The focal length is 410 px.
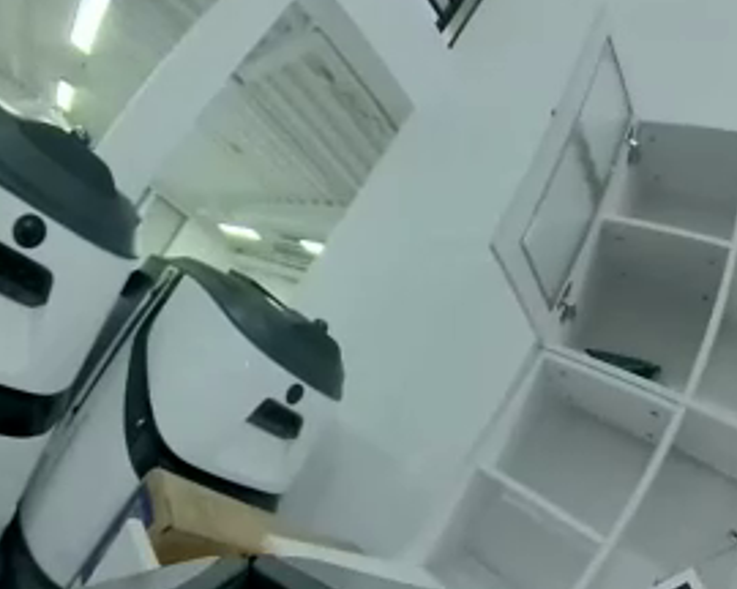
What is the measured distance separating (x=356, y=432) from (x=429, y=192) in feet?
3.077

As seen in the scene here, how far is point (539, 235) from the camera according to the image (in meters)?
0.687

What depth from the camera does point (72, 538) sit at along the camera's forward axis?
605 millimetres

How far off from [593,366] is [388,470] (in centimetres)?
59.8

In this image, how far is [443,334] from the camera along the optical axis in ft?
4.081

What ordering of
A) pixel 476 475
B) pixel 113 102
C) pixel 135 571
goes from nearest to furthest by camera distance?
pixel 135 571 → pixel 476 475 → pixel 113 102

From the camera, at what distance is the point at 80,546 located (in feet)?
1.969

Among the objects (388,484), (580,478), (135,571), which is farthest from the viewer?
(388,484)

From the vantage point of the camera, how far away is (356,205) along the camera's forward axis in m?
1.824

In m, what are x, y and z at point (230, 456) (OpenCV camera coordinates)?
(-0.282, 0.347, 0.795)

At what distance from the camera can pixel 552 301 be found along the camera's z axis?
77.5cm

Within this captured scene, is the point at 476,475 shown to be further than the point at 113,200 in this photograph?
Yes

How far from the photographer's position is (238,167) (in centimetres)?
410.2

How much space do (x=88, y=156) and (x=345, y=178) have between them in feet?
9.743

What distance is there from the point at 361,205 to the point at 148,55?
2.514 metres

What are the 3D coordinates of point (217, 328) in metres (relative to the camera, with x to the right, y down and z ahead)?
(-0.303, 0.066, 0.791)

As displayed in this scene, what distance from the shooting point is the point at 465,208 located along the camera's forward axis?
1475mm

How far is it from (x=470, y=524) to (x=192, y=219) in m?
5.754

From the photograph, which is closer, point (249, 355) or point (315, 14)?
point (249, 355)

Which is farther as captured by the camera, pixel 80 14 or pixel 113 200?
pixel 80 14

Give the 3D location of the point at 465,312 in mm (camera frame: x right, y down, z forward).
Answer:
(285, 49, 1248)

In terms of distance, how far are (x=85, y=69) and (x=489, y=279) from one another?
172.65 inches

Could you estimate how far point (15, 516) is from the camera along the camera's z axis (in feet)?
2.088
